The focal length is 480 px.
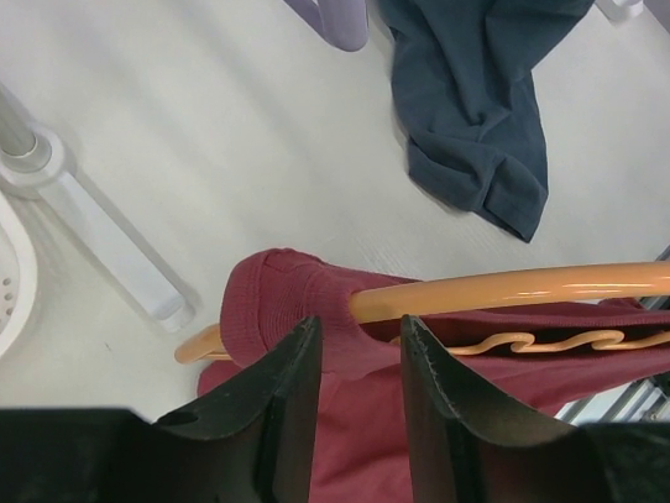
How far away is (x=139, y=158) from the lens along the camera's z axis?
445 mm

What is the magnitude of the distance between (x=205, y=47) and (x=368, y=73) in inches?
6.53

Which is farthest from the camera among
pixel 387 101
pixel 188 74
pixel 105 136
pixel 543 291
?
pixel 387 101

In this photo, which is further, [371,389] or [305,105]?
[305,105]

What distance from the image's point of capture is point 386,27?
530 millimetres

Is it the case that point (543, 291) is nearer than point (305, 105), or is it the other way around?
point (543, 291)

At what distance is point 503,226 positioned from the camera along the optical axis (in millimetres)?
496

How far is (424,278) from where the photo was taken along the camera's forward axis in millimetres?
468

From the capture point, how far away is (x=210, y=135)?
46.3cm

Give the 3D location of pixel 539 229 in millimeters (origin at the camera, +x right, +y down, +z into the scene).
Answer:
(219, -24, 507)

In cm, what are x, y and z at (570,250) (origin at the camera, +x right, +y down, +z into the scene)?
(25.4, -0.1, 50.8)

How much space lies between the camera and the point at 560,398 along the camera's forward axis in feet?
1.31

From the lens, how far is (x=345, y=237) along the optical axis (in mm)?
463

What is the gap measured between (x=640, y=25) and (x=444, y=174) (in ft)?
1.27

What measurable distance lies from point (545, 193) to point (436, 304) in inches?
15.62

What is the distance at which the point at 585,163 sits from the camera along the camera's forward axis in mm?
539

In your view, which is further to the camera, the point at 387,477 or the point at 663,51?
the point at 663,51

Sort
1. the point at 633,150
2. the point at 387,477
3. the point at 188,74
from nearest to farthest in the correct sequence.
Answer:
the point at 387,477 → the point at 188,74 → the point at 633,150

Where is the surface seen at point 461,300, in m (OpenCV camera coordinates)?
(0.040, 0.016, 0.150)

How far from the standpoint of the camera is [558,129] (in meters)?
0.54

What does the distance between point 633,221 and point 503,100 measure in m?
0.21

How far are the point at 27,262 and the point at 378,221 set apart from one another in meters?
0.29

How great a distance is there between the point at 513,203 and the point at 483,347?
11.40 inches
